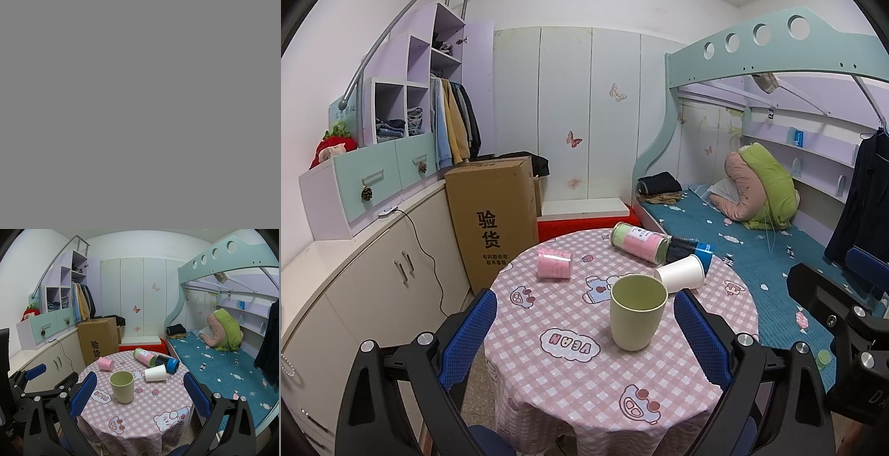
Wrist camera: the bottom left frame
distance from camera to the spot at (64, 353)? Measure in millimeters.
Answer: 903 mm.
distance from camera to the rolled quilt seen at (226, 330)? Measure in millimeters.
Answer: 1116 mm.
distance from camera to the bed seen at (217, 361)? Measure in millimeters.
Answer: 986 mm.
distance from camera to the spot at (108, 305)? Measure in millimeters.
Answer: 1754 mm.
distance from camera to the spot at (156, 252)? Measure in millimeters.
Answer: 1394 mm.
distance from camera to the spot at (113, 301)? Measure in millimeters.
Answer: 1733 mm.
